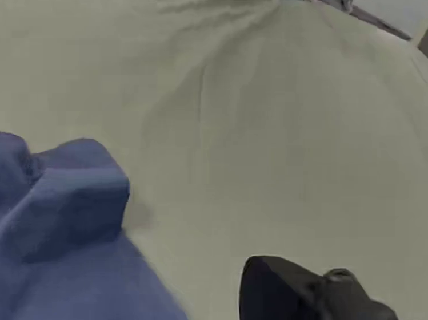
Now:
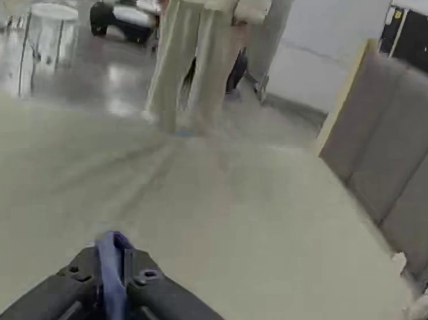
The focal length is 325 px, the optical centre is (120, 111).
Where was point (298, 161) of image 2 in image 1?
[398, 44]
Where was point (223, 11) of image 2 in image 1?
out of view
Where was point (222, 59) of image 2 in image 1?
out of view
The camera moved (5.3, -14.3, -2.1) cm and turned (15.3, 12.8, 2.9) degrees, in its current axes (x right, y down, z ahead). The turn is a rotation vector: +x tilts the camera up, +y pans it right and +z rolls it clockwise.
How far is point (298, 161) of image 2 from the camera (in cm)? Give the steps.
In image 1: (398, 44)
Lens distortion: too large to triangulate
Depth ≈ 77.7 cm
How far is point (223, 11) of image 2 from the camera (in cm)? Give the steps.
In image 1: out of view, so can't triangulate
Depth ≈ 115.3 cm
